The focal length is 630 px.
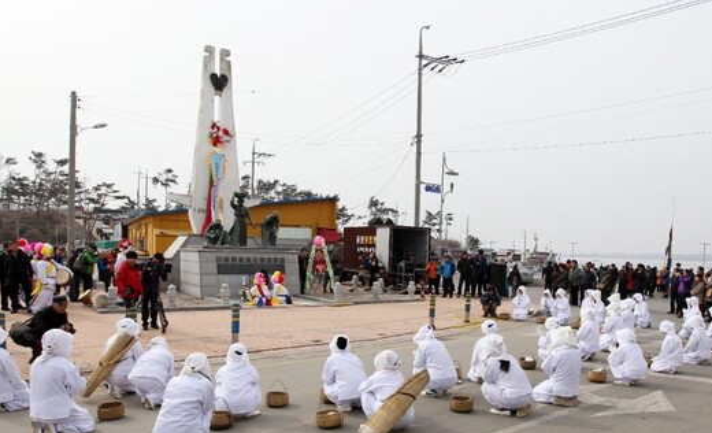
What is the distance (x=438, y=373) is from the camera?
30.0ft

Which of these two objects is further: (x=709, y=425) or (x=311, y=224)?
(x=311, y=224)

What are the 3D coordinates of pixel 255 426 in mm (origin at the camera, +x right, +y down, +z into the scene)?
(-1199, 2508, 7521)

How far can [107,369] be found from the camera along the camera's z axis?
854cm

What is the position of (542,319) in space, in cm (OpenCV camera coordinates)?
(576, 319, 1929)

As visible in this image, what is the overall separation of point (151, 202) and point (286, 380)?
241 feet

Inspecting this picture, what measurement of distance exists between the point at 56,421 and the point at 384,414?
353 centimetres

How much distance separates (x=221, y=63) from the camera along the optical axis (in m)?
29.6

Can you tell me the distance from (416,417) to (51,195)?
6626 centimetres

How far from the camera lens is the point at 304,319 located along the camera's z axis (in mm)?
17862

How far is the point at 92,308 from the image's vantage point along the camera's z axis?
18.1m

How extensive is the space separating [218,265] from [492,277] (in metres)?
11.7

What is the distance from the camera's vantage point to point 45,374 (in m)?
6.95

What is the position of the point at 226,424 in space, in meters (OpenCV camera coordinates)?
(-1.50, 2.41, 7.34)

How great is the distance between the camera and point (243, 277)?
2373 cm

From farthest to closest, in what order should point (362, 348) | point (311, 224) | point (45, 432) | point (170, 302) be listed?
point (311, 224), point (170, 302), point (362, 348), point (45, 432)

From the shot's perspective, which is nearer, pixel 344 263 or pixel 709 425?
pixel 709 425

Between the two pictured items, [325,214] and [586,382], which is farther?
[325,214]

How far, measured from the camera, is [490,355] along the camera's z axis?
8.81 meters

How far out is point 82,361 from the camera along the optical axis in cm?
1108

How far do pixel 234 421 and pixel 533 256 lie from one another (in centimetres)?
6274

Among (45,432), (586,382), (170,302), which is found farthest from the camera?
(170,302)

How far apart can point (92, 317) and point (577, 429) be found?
42.4 feet
